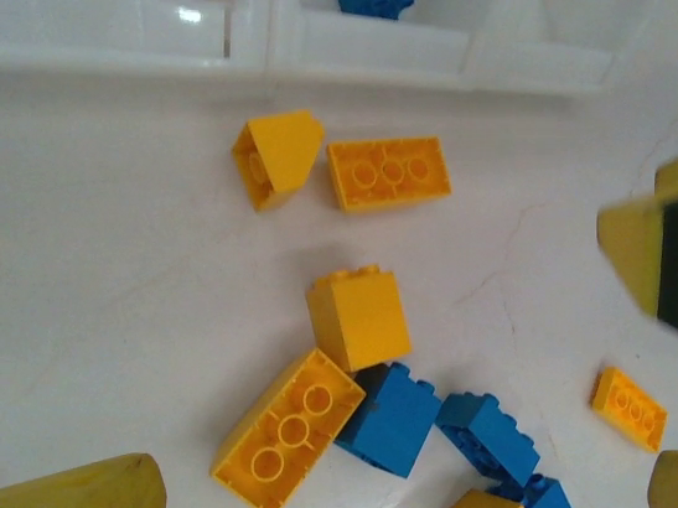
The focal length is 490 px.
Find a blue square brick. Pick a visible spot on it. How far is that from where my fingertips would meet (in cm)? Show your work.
Where the fingertips would meet: pixel (405, 477), depth ≈ 9.4 cm
Blue square brick: pixel (387, 433), depth ≈ 20.9 cm
Forward = object depth − fingertip depth = 20.9 − 9.4 = 11.5 cm
Right of the fingertips ≈ -0.6 cm
Down from the fingertips ≈ 2.4 cm
Total distance = √(forward² + right² + down²) = √(11.5² + (-0.6)² + 2.4²) = 11.8 cm
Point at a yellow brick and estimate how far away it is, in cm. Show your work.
Location: (274, 446)
Edges: (238, 494), (335, 365)
Apparent size = √((335 − 238)² + (494 − 365)²) = 161 px
True size ≈ 6.3 cm
Depth = focal length × true size / apparent size = 490 × 6.3 / 161 = 19.2 cm
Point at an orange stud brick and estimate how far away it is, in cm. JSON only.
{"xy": [621, 402], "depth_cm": 32.3}
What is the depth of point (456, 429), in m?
0.255
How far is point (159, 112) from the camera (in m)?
0.208
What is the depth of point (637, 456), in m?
0.341
